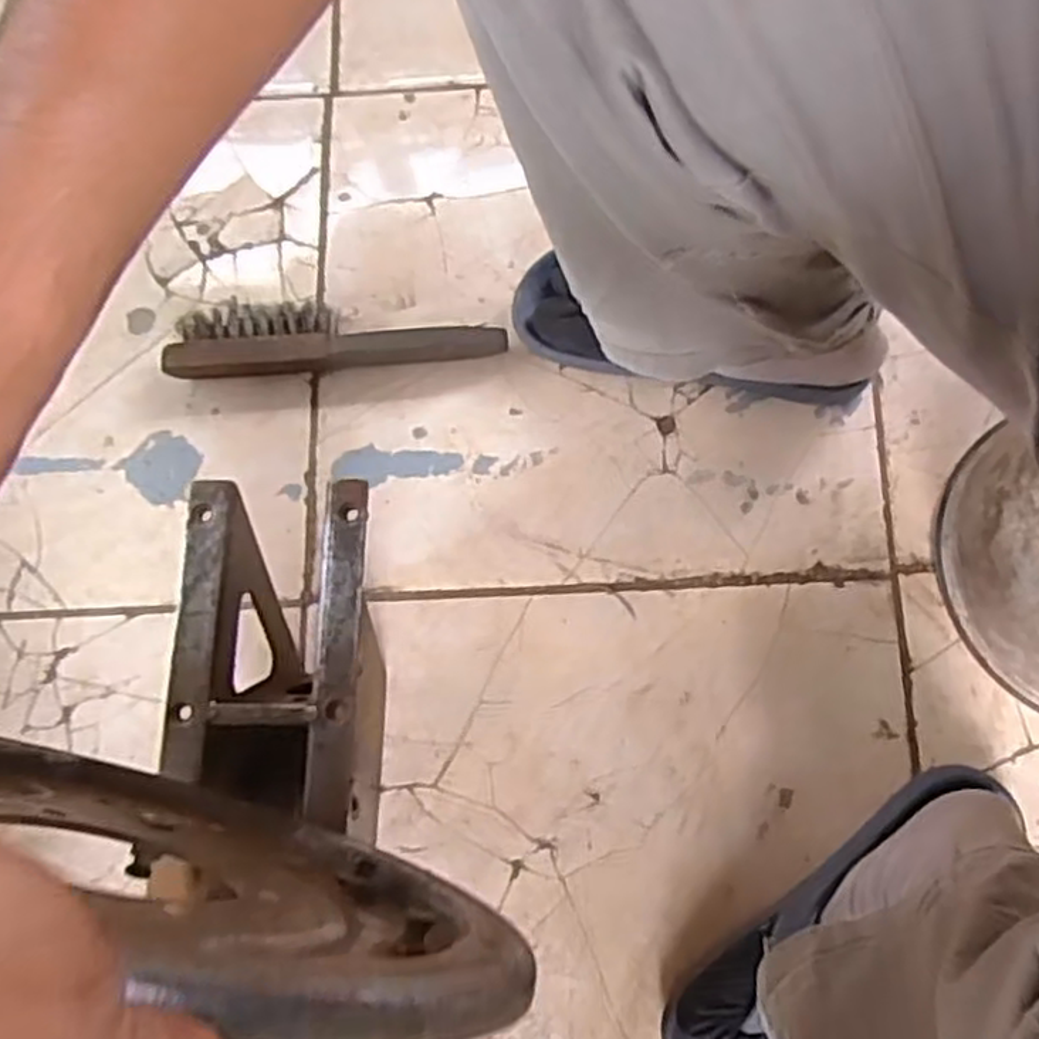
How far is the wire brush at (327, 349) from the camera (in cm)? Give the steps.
Edges: (167, 345), (508, 342)
Real size across the line of sight ≈ 24.5 cm
Apparent size = √((508 − 167)² + (345 − 342)²) = 341 px
Focal length ≈ 930 px
Distance from the camera = focal length × real size / apparent size = 930 × 24.5 / 341 = 66.8 cm
